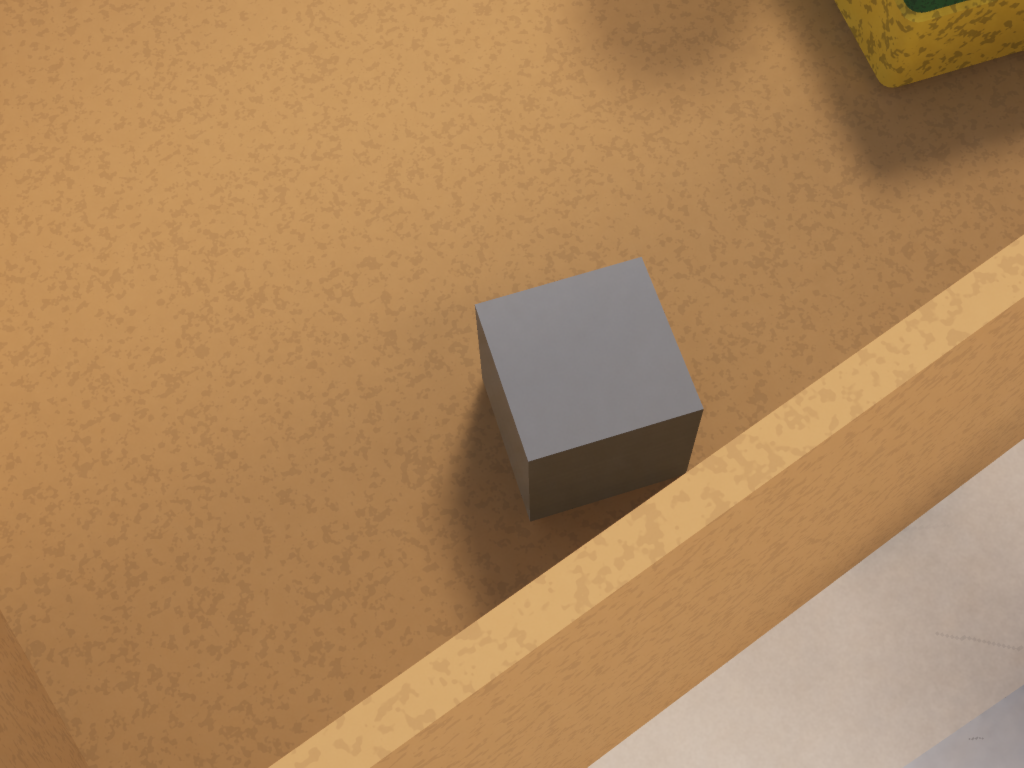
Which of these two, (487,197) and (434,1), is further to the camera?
(434,1)

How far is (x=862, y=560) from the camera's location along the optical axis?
0.258 m

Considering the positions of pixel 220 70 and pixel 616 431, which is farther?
pixel 220 70

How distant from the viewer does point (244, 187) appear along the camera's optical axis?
29.3cm

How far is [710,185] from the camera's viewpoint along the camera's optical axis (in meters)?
0.291

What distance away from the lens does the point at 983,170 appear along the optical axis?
0.291m

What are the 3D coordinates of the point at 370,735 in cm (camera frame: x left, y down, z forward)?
(1.4, 3.4, 12.8)

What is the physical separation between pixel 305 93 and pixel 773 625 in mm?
158

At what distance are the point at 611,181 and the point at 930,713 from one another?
0.421ft

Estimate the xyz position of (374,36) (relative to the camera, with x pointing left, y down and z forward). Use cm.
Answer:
(3.2, -8.1, 31.0)

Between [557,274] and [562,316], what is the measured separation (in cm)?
4.2

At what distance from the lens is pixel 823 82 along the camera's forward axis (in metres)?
0.302

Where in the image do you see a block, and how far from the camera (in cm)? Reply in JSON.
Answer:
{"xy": [587, 387], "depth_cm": 23.5}

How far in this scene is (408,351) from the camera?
10.84 inches

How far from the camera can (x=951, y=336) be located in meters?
0.144

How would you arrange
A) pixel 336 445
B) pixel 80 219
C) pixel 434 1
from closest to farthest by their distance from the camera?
pixel 336 445, pixel 80 219, pixel 434 1

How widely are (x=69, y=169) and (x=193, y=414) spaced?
69 millimetres

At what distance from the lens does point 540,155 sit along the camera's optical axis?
0.968 feet
